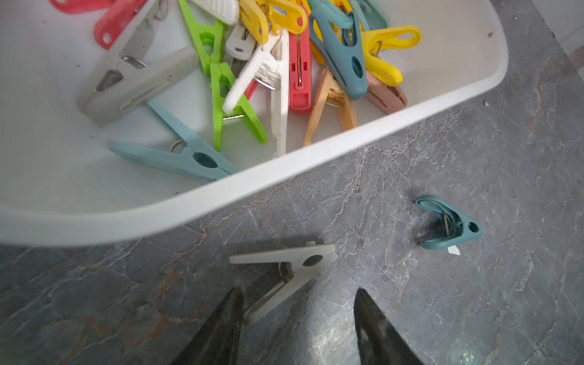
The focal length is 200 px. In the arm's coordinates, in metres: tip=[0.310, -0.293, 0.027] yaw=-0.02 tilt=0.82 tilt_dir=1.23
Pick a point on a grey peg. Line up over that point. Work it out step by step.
Grey peg: at (298, 272)
Spot straight below the gripper: (289, 290)
Error right in the image ≈ 0.004 m
Error up in the image ≈ 0.008 m
Image right, in the arm's axes = (cos(yaw), sin(yaw)) = (cos(-0.02), sin(-0.02)) = (1.000, -0.020)
Image up, in the arm's axes = (-sin(yaw), cos(yaw)) = (0.020, 1.000)
Move = error right × image right + error up × image up = 0.004 × (1.000, -0.020) + 0.008 × (0.020, 1.000) = (0.004, 0.008) m
Target = tip + move = (0.310, -0.293) + (0.004, 0.008) = (0.314, -0.285) m
Distance to move = √(0.004² + 0.008²) = 0.009 m
Lined up to begin with (within 0.02 m)? 0.009 < 0.02, so yes
